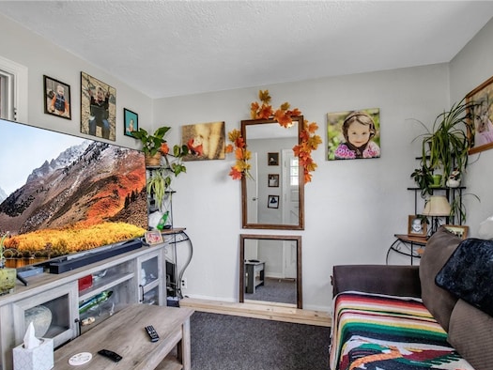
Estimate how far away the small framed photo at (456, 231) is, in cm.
198.1
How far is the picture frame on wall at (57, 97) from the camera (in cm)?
197.7
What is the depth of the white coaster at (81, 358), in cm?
124.2
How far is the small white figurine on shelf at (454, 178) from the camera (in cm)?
202.3
